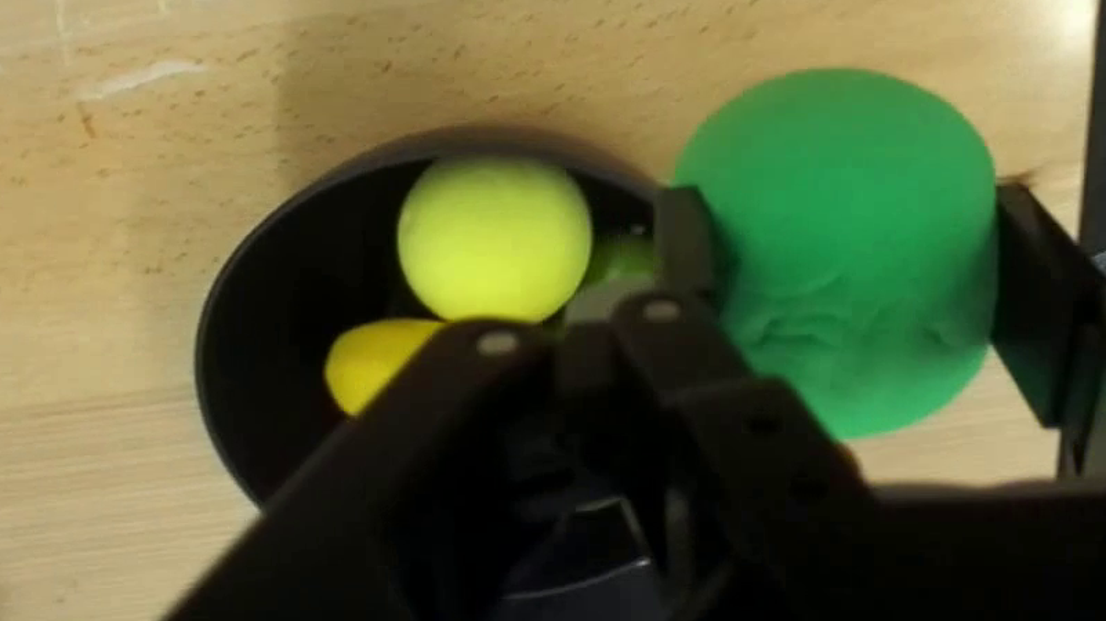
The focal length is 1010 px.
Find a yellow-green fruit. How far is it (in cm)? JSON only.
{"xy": [492, 225], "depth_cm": 32.8}
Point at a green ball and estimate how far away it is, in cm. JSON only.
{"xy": [841, 173], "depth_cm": 15.2}
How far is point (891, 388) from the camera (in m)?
0.154
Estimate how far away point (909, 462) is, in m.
0.454
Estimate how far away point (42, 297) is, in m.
0.367
